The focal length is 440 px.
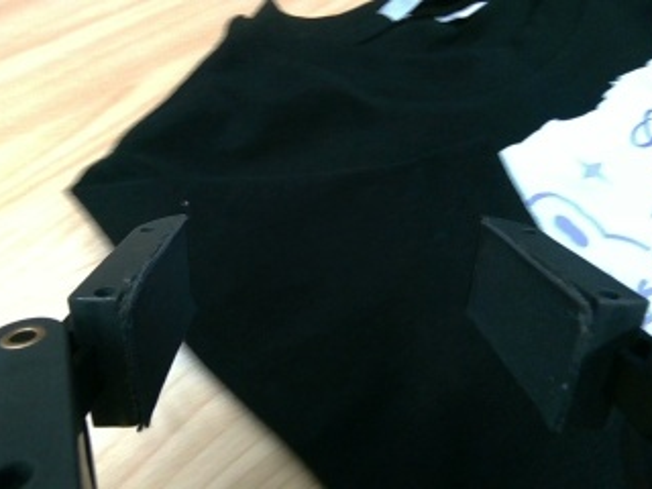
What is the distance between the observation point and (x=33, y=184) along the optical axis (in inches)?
6.64

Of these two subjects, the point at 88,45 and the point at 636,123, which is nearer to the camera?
the point at 636,123

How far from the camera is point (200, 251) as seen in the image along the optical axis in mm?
152

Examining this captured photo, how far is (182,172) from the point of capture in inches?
6.67

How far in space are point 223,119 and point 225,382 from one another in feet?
0.35

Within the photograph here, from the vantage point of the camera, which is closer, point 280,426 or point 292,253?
point 280,426

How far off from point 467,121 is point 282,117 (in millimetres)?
75

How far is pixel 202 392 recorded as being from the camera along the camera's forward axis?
0.438 feet

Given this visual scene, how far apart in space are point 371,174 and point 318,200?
0.076 feet

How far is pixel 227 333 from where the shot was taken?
138mm

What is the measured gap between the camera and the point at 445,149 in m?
0.17

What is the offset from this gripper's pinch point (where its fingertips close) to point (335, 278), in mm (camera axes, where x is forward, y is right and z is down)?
(36, 1, 9)

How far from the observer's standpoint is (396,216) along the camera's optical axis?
0.16 meters

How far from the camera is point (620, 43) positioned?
20.3cm

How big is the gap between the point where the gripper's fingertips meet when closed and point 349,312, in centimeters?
3.7

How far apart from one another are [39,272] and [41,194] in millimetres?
35

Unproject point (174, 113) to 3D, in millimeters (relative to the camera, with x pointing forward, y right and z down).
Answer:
(185, -65, -56)

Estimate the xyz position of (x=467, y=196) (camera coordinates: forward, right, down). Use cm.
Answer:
(16.4, 5.1, -1.7)

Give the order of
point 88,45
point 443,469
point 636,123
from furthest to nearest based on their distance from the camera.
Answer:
point 88,45
point 636,123
point 443,469

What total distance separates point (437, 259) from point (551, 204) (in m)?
0.05

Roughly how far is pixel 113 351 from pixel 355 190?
0.12m

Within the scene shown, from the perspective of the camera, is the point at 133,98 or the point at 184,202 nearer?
the point at 184,202

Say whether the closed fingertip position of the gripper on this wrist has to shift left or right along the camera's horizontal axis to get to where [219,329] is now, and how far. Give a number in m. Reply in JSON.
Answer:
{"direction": "left", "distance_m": 0.036}

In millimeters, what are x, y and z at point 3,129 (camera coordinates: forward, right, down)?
(182, -141, -50)

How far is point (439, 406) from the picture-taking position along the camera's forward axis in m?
0.13

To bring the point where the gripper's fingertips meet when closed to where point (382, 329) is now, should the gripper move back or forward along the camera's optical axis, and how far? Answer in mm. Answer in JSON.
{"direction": "forward", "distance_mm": 28}

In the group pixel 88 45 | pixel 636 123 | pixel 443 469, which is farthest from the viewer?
pixel 88 45
